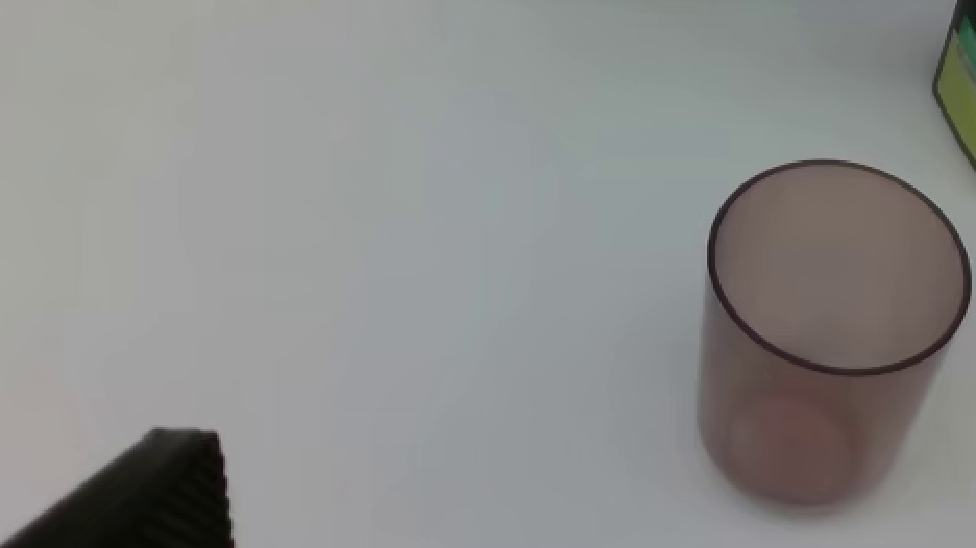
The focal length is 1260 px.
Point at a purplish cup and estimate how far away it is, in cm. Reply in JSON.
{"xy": [833, 334], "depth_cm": 39.7}
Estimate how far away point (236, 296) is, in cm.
42.5
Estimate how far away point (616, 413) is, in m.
0.40
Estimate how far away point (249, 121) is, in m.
0.48
